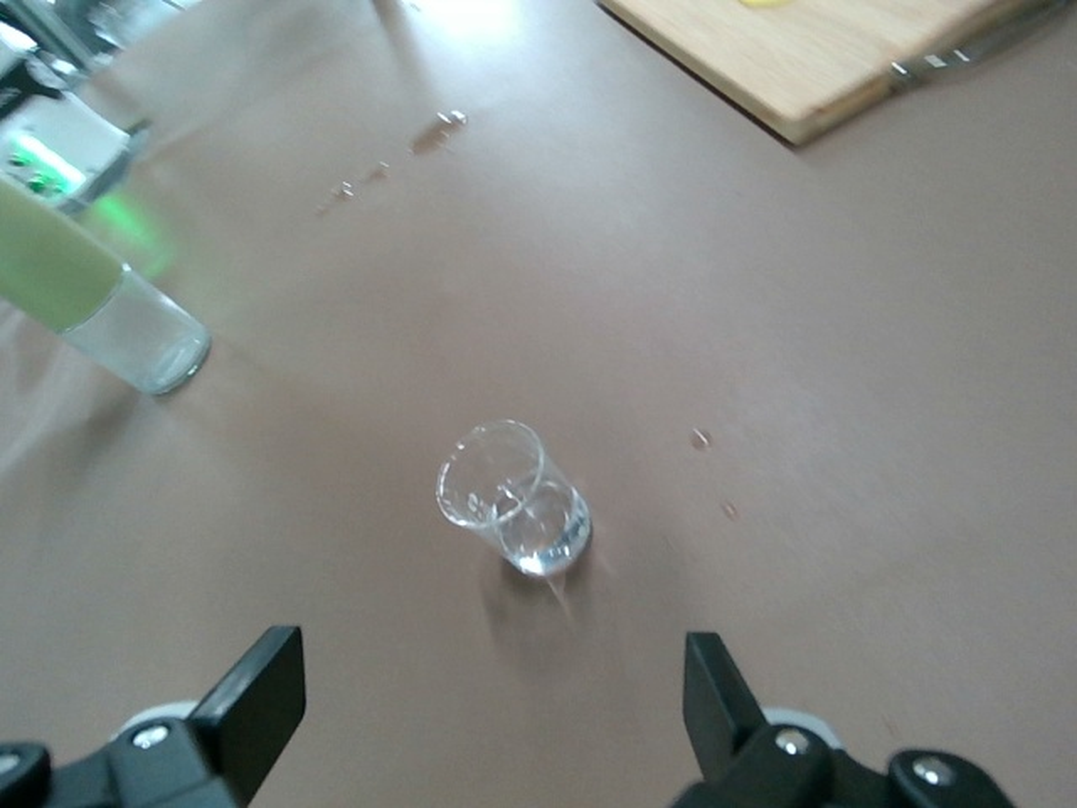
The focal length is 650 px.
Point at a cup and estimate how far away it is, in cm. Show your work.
Pixel: (502, 489)
Endpoints: (487, 543), (548, 457)
Size in the image = sqrt((548 - 487)**2 + (543 - 457)**2) = 105 px
Real size ~ 4.7 cm
Depth = focal length * real size / size in the image = 650 * 4.7 / 105 = 29.1 cm
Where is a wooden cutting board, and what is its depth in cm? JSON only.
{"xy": [805, 63], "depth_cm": 39.6}
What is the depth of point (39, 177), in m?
0.876
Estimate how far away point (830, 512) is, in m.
0.258
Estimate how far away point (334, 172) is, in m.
0.627
